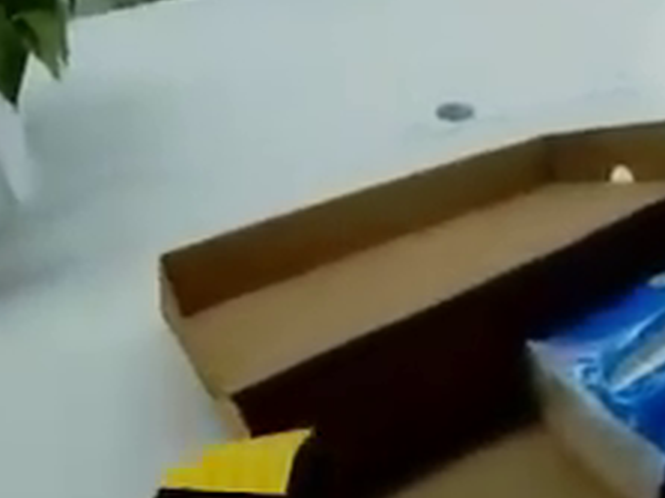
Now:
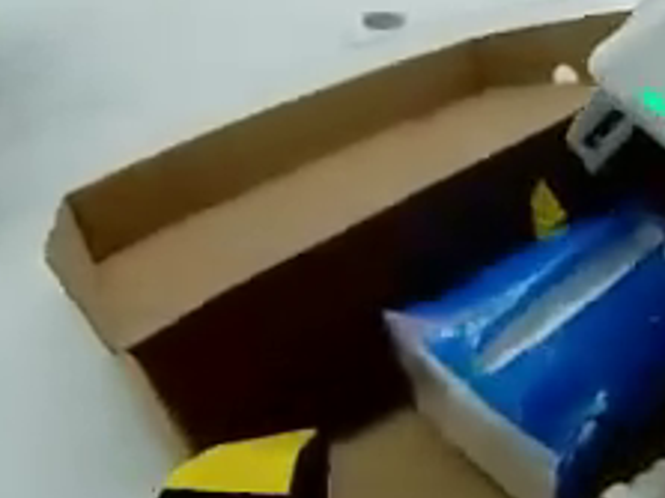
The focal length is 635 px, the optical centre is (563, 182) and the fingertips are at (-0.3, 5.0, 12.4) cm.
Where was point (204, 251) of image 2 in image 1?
[290, 313]
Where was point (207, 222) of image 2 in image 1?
[294, 288]
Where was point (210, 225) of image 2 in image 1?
[297, 291]
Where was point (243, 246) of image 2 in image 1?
[330, 311]
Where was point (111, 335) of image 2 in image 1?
[215, 382]
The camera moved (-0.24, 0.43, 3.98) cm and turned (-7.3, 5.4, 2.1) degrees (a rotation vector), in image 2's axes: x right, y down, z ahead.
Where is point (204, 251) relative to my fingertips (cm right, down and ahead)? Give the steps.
Match in image 1: (290, 313)
Lens distortion: too large to triangulate
Depth by eye ≈ 26.3 cm
Right of the camera ≈ -16.9 cm
Down from the camera ≈ 3.3 cm
Offset = (right, down, depth) - fingertips = (-16.9, 3.3, 26.3) - (-0.3, 5.0, 12.4) = (-16.6, -1.7, 13.9) cm
Is that point where the fingertips would close? no
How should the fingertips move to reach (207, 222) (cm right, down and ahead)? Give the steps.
Match in image 1: (294, 288)
Lens distortion: too large to triangulate
Depth by eye ≈ 29.8 cm
Right of the camera ≈ -18.9 cm
Down from the camera ≈ 2.1 cm
Offset = (right, down, depth) - fingertips = (-18.9, 2.1, 29.8) - (-0.3, 5.0, 12.4) = (-18.6, -2.9, 17.4) cm
Is that point where the fingertips would close? no
